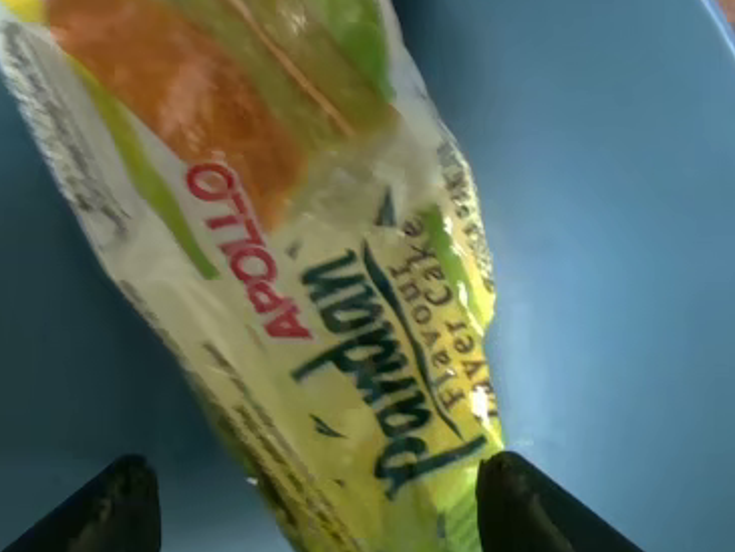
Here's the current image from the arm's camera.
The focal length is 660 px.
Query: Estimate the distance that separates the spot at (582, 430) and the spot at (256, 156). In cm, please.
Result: 7.4 centimetres
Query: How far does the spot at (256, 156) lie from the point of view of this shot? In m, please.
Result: 0.094 metres
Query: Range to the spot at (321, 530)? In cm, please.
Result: 9.8 centimetres
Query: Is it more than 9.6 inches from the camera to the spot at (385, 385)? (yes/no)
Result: no
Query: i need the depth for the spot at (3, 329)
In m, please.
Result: 0.094 metres
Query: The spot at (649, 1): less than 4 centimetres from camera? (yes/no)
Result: no
